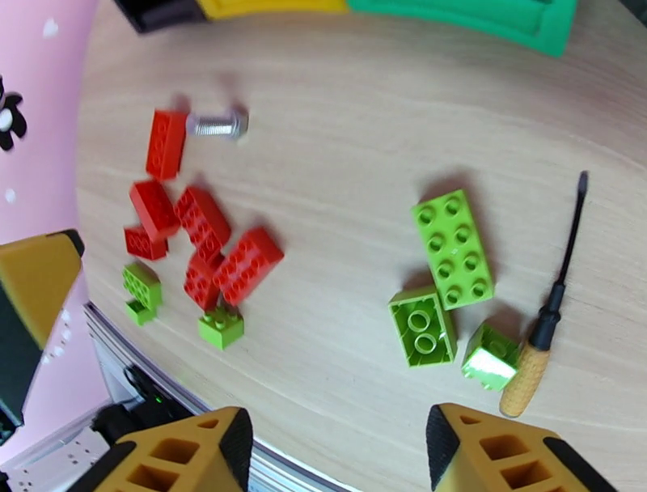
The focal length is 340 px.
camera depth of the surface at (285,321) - 28.1 centimetres
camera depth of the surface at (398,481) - 27.8 centimetres
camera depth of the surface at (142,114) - 30.8 centimetres
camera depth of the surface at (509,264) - 18.6 centimetres
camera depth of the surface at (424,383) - 23.5 centimetres
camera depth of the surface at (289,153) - 23.6 centimetres
